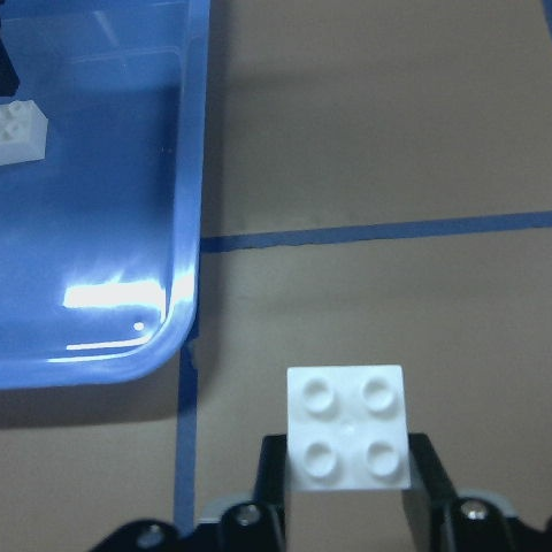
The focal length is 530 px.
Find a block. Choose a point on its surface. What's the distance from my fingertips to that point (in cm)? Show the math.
Where the fingertips would meet: pixel (345, 468), depth ≈ 16.0 cm
Block: pixel (347, 434), depth ≈ 14.2 cm
Forward = object depth - fingertip depth = 14.2 - 16.0 = -1.8 cm
Right of the fingertips ≈ -0.1 cm
Down from the fingertips ≈ -1.6 cm
Distance = sqrt(forward^2 + right^2 + down^2) = sqrt((-1.8)^2 + (-0.1)^2 + (-1.6)^2) = 2.4 cm
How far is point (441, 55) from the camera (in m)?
0.35
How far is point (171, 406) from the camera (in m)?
0.27
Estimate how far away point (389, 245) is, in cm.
29.9
